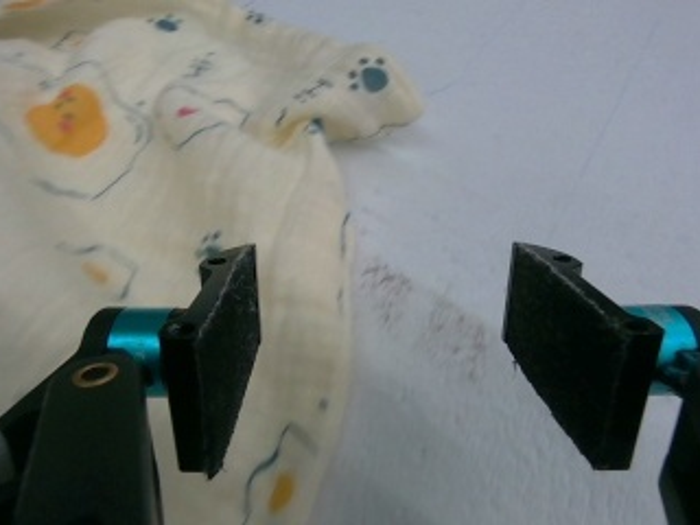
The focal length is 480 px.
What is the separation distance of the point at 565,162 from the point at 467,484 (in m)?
0.138

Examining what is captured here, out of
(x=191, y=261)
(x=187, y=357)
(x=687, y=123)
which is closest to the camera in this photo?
(x=187, y=357)

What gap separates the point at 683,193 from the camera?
19.3cm

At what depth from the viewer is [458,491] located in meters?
0.128

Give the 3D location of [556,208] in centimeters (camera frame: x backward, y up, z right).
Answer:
(-18.7, 2.1, 8.0)

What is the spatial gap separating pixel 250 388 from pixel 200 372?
0.073 meters

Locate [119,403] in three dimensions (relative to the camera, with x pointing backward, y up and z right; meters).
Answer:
(-0.059, -0.018, -0.029)

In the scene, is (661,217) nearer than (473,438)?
No

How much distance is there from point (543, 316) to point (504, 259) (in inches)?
3.40

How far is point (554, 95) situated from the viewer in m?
0.228

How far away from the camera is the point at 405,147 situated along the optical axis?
8.07 inches

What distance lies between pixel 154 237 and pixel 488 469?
13.4 cm

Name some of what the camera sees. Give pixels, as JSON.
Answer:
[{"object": "cloth", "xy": [66, 165]}]

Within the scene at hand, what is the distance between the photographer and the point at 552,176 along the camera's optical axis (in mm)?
197

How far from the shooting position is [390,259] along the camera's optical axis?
17.1cm

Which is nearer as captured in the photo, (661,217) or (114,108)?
(661,217)

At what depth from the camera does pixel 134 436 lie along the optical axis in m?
0.054

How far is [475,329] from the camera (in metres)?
0.156
